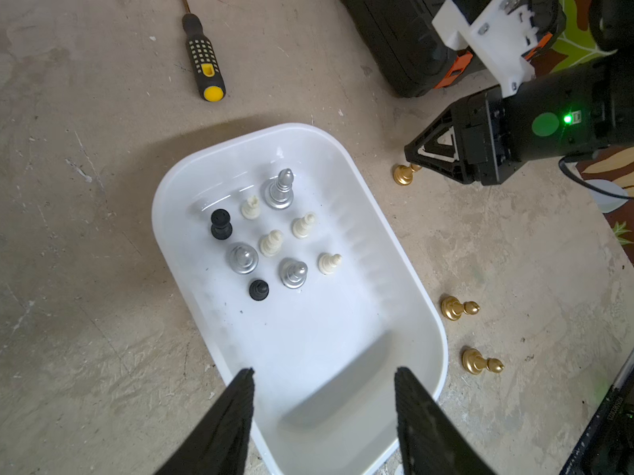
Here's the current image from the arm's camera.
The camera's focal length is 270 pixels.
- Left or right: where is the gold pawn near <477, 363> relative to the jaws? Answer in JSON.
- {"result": "right"}
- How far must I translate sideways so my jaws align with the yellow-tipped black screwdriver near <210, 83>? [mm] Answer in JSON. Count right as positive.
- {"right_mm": -112}
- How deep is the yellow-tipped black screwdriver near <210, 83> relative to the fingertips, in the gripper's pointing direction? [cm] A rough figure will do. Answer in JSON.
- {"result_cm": 23}
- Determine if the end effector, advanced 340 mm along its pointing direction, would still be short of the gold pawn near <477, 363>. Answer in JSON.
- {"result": false}
